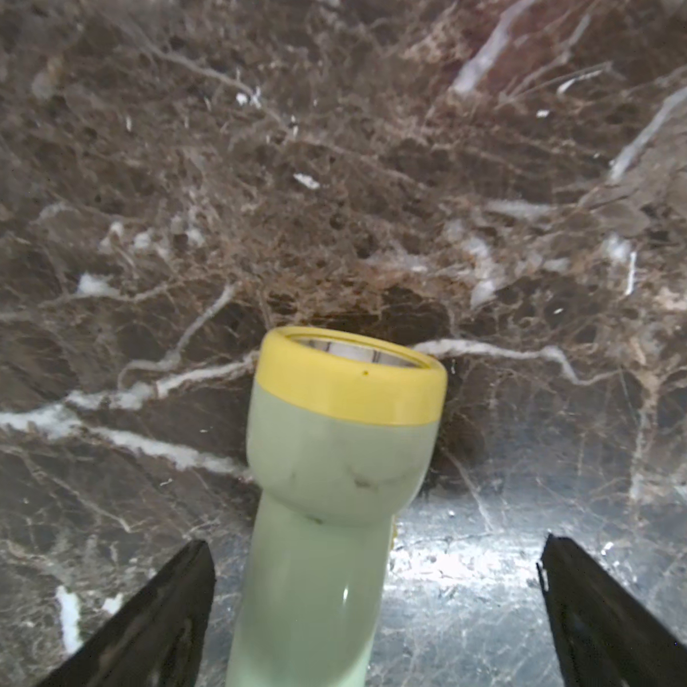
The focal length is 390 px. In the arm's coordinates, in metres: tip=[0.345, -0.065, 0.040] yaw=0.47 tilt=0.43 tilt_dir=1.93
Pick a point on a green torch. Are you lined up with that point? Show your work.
Green torch: pixel (332, 476)
Spot straight below the gripper: (377, 560)
Error right in the picture ≈ -0.011 m
Error up in the picture ≈ 0.026 m
Picture right, in the arm's axes = (cos(yaw), sin(yaw)) = (cos(0.47), sin(0.47)) = (0.892, 0.453)
Picture up, in the arm's axes = (-sin(yaw), cos(yaw)) = (-0.453, 0.892)
Move = error right × picture right + error up × picture up = -0.011 × (0.892, 0.453) + 0.026 × (-0.453, 0.892) = (-0.022, 0.018) m
Target = tip + move = (0.345, -0.065) + (-0.022, 0.018) = (0.323, -0.047) m
Length of the move = √((-0.022)² + 0.018²) = 0.028 m
Lined up (within 0.02 m)? 0.028 ≥ 0.02, so no
